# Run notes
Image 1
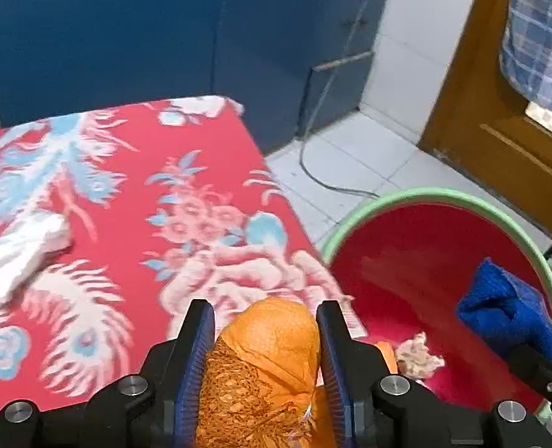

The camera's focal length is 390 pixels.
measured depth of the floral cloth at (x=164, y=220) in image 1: 26.6 cm
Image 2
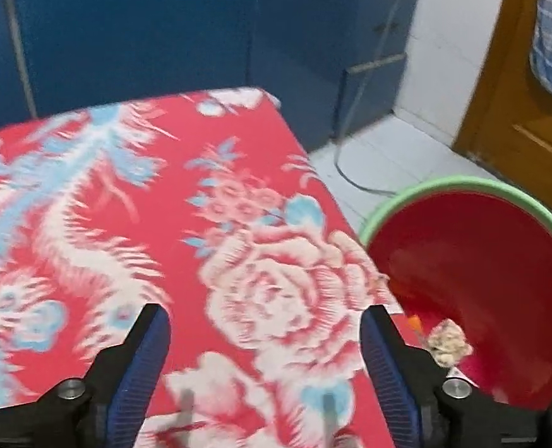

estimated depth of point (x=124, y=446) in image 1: 5.7 cm
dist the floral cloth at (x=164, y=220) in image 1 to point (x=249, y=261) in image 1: 6.8 cm
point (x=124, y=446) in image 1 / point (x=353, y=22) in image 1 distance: 126.8 cm
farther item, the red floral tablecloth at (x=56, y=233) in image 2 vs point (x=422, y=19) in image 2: Point (x=422, y=19) in image 2
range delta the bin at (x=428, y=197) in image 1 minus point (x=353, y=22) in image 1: -74.9 cm
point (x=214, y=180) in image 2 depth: 29.2 cm
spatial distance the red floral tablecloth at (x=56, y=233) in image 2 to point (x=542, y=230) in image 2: 42.2 cm
